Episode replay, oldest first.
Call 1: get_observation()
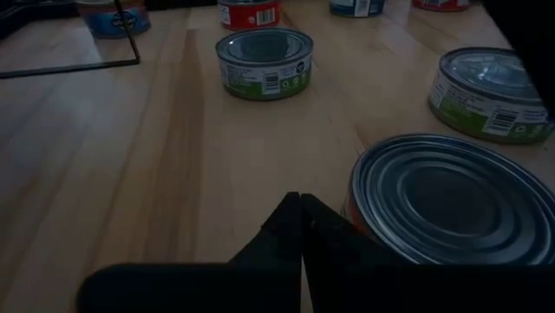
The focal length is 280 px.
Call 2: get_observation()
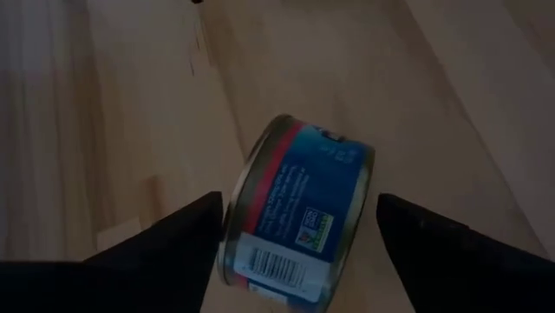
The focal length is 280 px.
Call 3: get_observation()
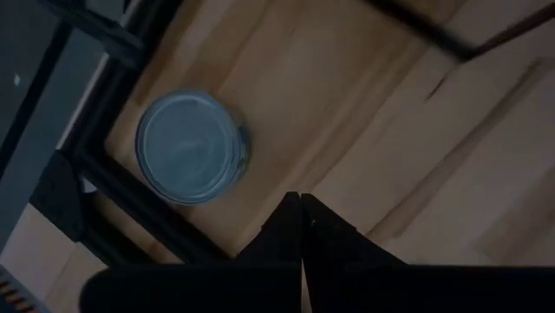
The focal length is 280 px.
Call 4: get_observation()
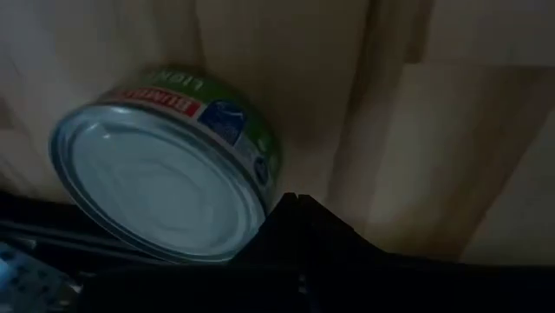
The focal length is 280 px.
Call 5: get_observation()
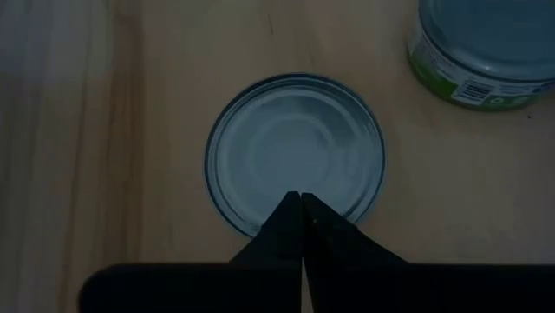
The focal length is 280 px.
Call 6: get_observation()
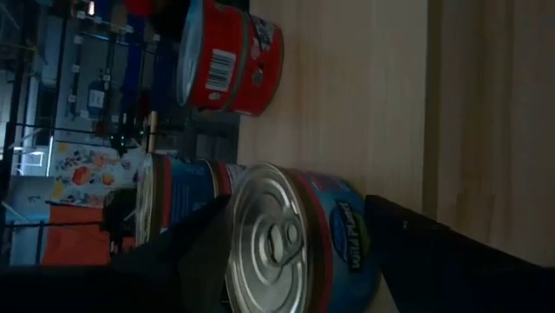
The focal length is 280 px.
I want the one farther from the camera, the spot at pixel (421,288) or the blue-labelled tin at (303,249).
The blue-labelled tin at (303,249)
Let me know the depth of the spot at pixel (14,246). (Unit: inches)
122 inches
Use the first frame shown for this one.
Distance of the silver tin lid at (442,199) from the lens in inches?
4 inches
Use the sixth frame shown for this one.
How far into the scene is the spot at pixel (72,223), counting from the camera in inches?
110 inches
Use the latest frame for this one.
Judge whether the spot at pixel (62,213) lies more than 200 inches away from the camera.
No
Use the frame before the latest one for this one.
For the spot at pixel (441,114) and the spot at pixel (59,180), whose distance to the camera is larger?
The spot at pixel (59,180)
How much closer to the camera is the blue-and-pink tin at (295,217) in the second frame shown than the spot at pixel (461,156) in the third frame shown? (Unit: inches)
4 inches
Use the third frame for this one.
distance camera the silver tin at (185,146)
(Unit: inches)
9 inches
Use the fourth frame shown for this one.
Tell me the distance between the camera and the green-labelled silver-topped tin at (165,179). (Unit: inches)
4 inches
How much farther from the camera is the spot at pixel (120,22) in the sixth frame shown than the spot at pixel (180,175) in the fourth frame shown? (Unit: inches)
155 inches
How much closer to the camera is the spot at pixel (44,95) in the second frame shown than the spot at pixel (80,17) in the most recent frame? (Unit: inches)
141 inches
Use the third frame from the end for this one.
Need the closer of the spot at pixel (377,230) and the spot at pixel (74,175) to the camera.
The spot at pixel (74,175)
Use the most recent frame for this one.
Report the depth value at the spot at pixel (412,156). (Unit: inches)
5 inches
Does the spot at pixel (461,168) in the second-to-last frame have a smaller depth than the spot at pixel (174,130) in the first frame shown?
Yes
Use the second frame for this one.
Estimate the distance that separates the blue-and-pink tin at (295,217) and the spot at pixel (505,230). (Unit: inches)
5 inches
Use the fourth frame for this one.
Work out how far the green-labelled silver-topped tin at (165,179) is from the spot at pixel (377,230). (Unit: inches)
4 inches
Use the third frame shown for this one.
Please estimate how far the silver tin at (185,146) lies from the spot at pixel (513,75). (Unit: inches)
9 inches
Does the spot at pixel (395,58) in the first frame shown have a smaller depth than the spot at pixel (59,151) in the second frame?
No
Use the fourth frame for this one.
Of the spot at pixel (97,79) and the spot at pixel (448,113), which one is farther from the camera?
The spot at pixel (97,79)
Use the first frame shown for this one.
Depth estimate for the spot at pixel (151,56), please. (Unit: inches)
12 inches
